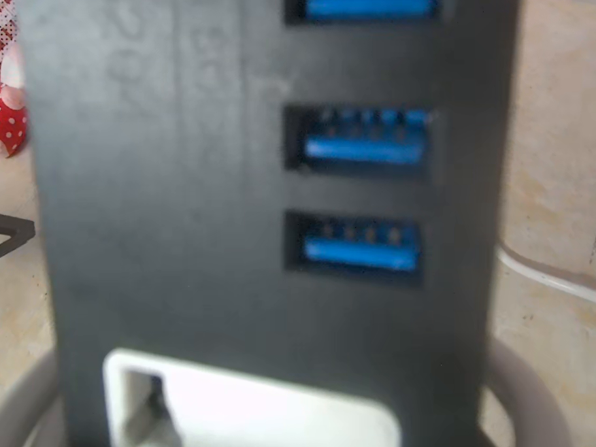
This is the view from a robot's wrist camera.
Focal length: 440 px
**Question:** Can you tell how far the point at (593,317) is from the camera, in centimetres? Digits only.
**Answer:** 33.0

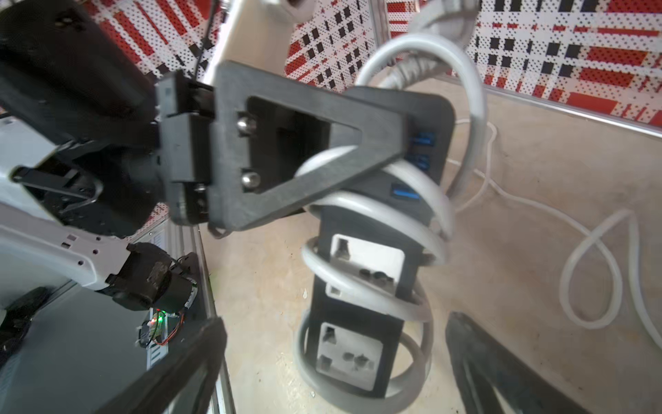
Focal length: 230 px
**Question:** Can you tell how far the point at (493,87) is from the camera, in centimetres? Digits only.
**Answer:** 55.9

